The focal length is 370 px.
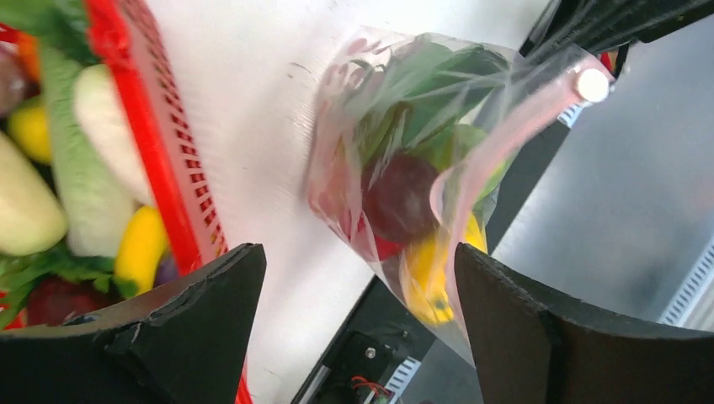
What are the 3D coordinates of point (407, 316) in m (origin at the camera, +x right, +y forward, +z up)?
(0.065, 0.521, -0.159)

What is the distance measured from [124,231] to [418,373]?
1.414 ft

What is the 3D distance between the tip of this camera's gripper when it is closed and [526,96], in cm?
11.4

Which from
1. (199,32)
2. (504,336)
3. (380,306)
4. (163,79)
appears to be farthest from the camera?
(380,306)

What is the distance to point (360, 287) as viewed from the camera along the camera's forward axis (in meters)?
0.51

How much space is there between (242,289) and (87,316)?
4.9 centimetres

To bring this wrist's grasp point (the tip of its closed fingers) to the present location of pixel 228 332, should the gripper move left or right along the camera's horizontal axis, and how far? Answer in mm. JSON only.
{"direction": "left", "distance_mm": 39}

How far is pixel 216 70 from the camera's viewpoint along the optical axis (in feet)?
1.44

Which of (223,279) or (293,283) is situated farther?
(293,283)

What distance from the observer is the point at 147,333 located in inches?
2.74

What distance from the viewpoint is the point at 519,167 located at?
1.716 feet

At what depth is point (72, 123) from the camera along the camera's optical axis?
31.8 cm

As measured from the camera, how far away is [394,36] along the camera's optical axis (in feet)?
1.53

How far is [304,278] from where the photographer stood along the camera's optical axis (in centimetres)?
49.0

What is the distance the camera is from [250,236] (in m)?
0.47

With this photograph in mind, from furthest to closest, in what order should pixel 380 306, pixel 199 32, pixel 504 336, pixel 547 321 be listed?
pixel 380 306, pixel 199 32, pixel 504 336, pixel 547 321

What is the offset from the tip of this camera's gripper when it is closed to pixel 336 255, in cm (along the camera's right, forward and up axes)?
(-3.3, 34.4, -4.9)

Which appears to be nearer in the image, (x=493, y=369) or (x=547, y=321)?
(x=547, y=321)

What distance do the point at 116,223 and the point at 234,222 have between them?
0.13 metres

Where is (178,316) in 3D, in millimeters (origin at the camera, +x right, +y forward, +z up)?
(-41, 80, -25)

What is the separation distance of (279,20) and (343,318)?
0.40 meters

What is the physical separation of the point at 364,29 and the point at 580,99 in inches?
13.75

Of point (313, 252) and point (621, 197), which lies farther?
point (621, 197)

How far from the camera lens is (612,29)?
17.6cm

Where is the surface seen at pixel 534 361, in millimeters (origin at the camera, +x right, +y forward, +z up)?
(38, 80, -34)

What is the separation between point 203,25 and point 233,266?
41.8 centimetres

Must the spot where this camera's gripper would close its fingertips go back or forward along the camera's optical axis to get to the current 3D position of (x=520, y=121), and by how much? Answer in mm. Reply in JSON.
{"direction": "forward", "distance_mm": 26}
